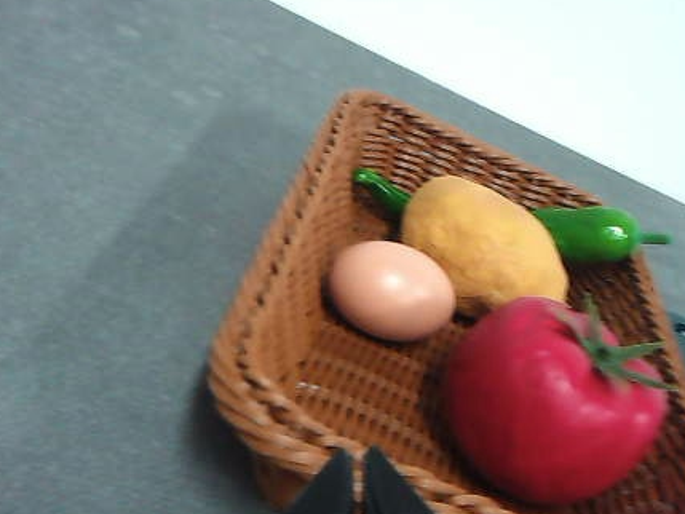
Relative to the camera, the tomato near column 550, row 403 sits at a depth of two hundred forty-eight millimetres.
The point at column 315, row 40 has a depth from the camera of six hundred sixty-five millimetres.
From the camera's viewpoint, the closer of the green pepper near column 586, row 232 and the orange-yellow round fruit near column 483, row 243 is the orange-yellow round fruit.
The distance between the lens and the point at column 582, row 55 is six hundred eighty-nine millimetres.
